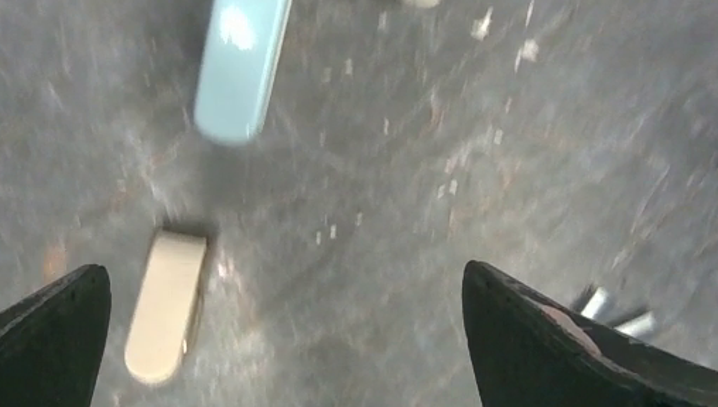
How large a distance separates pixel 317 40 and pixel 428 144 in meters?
0.07

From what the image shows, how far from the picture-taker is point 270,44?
237 mm

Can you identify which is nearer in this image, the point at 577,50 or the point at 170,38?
the point at 170,38

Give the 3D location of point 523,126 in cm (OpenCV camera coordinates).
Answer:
(7.6, -3.7, 29.9)

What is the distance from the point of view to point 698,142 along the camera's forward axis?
31.1 cm

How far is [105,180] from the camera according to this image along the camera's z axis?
0.906ft

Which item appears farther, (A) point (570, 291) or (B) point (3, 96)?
(A) point (570, 291)

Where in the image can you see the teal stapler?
(252,4)

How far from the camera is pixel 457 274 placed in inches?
11.98

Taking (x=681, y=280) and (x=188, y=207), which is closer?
(x=188, y=207)

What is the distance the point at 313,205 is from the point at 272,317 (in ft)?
0.19

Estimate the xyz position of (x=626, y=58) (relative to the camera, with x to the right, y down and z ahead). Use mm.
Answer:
(124, -68, 301)

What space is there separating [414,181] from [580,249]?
8.8 cm

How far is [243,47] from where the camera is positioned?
9.27 inches

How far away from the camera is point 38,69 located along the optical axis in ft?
0.87

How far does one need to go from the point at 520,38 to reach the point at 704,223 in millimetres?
129

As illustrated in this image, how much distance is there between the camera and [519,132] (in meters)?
0.30

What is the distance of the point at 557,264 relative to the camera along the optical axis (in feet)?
1.02
